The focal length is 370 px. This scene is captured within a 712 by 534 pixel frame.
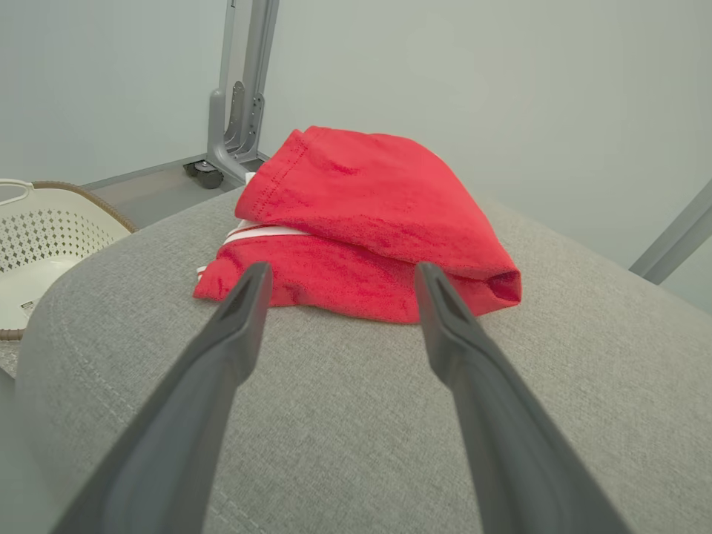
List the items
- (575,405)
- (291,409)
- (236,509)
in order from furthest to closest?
(575,405), (291,409), (236,509)

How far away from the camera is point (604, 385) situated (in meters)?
0.271

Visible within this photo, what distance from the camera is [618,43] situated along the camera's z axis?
606 millimetres

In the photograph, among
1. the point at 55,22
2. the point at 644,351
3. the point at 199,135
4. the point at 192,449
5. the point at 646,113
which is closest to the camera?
the point at 192,449

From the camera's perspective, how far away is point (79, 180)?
2.253 ft

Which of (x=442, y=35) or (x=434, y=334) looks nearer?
(x=434, y=334)

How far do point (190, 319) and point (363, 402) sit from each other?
0.118 m

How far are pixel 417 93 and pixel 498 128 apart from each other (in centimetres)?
18.8

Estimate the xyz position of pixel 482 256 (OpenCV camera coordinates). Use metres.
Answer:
(0.081, -0.007, 0.239)

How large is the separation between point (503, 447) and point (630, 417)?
0.859ft

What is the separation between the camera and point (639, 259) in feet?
2.454

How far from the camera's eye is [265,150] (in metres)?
1.033

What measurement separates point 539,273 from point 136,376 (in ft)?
1.155

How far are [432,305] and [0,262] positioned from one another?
0.766 metres

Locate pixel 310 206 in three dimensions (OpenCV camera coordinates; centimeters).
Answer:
(-3.1, -4.2, 25.1)

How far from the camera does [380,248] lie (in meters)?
0.244

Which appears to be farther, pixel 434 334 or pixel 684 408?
pixel 684 408

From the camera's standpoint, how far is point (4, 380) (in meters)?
0.448

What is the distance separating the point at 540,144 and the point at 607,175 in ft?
0.439

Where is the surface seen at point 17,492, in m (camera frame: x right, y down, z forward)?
(-0.386, 0.259, 0.378)

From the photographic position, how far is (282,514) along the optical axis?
17.4 centimetres

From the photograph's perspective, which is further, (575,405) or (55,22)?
(55,22)

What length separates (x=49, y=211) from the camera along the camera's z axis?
576 mm
